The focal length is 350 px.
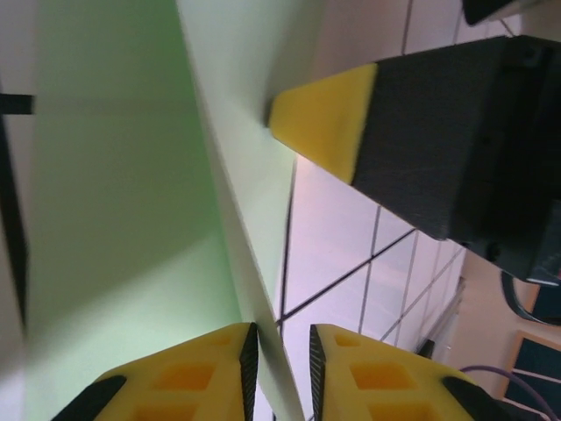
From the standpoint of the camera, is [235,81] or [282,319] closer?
[235,81]

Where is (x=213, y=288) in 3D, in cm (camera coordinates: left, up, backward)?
(2.4, -2.9, -13.0)

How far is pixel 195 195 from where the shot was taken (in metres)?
0.11

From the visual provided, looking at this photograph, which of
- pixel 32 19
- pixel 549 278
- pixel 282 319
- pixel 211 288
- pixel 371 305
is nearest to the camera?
pixel 32 19

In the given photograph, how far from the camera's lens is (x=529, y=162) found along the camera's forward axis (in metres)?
0.10

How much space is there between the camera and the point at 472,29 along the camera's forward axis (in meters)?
0.30

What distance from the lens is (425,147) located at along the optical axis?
9.8 cm

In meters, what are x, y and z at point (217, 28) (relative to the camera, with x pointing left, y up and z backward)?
(0.018, 0.055, -0.103)

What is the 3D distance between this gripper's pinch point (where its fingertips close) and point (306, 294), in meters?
0.09

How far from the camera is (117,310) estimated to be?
3.96 inches

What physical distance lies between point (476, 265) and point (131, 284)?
64.9 cm

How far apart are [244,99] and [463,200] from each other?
7.6 centimetres

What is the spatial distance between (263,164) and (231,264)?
4.0 centimetres

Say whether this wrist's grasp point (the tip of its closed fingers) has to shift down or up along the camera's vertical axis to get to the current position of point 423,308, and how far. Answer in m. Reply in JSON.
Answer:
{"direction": "down", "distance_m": 0.085}

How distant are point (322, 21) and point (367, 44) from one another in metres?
0.04

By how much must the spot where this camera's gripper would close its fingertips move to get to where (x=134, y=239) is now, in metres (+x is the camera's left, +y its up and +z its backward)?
(0.043, 0.027, -0.006)

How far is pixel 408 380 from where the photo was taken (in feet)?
0.21

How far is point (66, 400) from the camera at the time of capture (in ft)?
0.31

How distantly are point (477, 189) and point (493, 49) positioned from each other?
3.8 cm

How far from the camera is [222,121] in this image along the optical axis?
0.373 feet

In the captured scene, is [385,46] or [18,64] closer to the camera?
[18,64]

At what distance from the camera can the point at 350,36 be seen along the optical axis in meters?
0.16

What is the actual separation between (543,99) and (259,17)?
0.293ft

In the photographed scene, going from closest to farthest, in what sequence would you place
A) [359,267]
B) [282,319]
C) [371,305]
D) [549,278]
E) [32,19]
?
1. [32,19]
2. [549,278]
3. [282,319]
4. [359,267]
5. [371,305]

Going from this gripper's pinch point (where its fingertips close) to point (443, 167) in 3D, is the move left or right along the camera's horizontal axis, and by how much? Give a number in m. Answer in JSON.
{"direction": "right", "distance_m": 0.046}

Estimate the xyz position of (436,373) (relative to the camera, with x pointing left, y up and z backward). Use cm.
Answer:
(-3.0, -3.0, -6.5)
